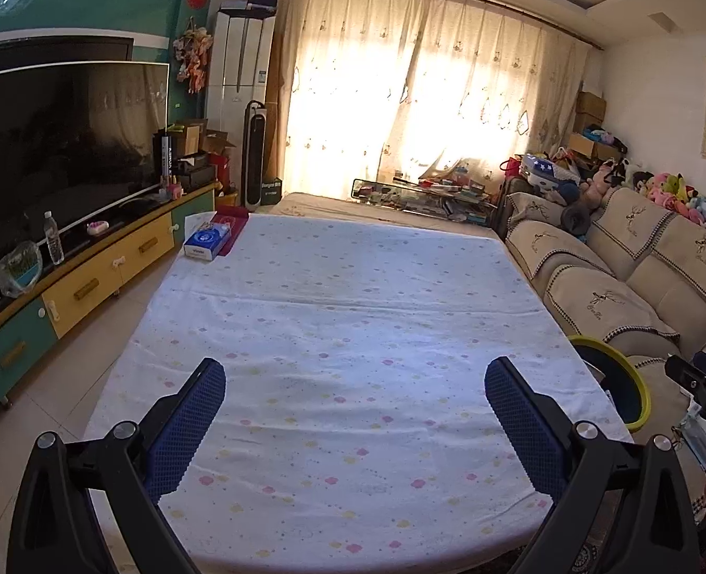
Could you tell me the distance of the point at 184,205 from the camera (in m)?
1.750

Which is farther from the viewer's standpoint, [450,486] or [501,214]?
[501,214]

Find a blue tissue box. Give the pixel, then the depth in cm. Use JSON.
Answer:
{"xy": [207, 239], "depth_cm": 46.1}

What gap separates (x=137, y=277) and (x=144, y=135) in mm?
886

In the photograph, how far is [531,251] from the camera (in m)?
1.735

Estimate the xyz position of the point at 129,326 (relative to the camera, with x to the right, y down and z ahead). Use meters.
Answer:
(-1.036, 0.193, 1.223)

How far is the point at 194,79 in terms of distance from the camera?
1.831 metres

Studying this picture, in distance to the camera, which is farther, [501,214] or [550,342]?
[501,214]

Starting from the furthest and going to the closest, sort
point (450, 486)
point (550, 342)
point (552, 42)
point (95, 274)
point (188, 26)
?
point (552, 42)
point (188, 26)
point (95, 274)
point (550, 342)
point (450, 486)

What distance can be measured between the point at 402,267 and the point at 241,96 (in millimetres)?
2438

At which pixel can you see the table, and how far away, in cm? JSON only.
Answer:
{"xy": [355, 307], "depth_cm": 41.5}

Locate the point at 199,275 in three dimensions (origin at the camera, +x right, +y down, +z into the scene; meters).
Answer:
(-0.220, -0.015, 0.422)

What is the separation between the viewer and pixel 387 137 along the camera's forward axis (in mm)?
2680

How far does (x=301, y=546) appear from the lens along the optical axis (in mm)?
163

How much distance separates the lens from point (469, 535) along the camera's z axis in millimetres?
177

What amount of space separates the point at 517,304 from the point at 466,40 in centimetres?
280.9

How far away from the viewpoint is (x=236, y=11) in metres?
1.708

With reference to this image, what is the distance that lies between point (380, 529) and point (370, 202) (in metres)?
2.663

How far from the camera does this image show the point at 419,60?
2.261m
